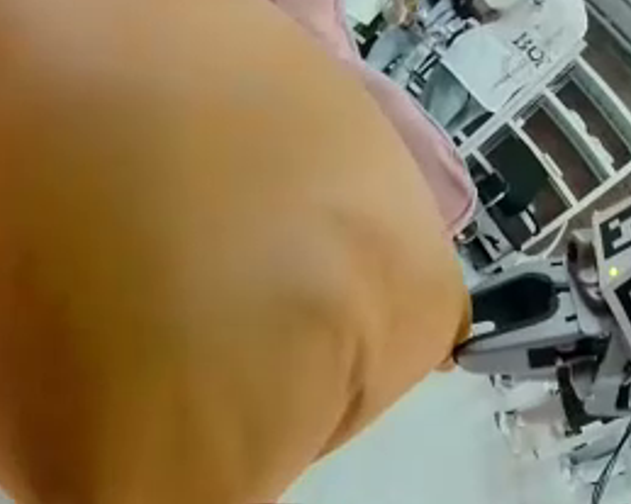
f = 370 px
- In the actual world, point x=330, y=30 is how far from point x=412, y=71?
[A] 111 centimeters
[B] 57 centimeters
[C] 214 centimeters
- C
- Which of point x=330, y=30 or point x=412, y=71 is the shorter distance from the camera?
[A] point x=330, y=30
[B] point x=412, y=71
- A
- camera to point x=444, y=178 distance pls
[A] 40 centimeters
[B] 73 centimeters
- A
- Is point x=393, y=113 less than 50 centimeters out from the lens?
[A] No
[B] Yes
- B
